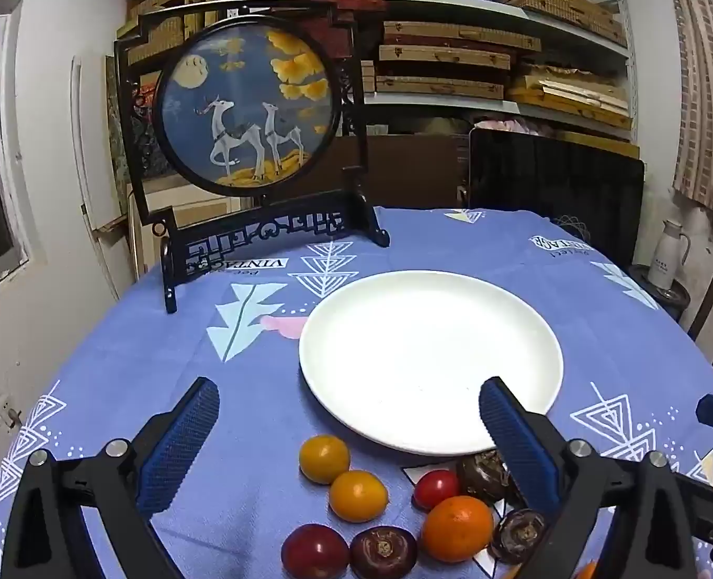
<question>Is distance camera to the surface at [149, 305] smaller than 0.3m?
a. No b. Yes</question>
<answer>a</answer>
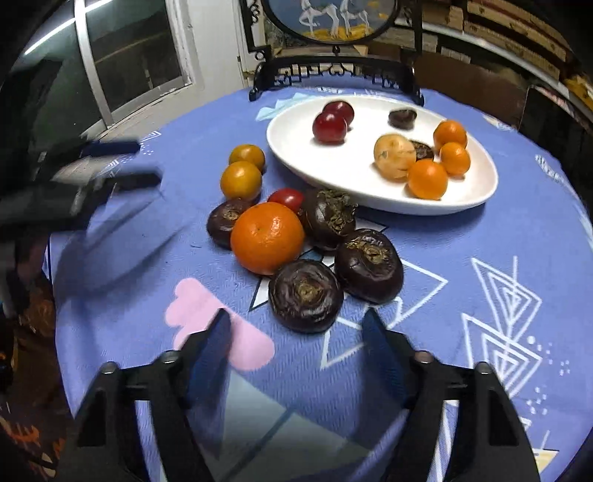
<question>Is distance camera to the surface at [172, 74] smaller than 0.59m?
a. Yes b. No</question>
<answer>b</answer>
